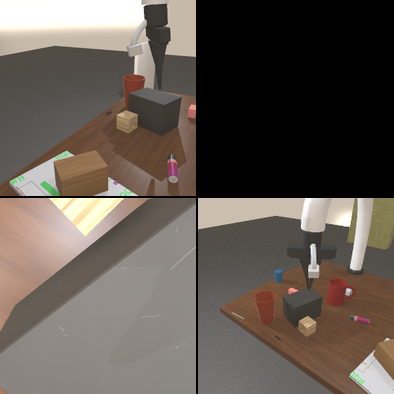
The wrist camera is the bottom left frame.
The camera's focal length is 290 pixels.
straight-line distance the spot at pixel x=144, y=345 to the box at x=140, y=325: 9 mm
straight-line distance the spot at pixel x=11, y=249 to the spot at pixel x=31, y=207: 31 mm
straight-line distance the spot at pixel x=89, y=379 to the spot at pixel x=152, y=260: 56 mm
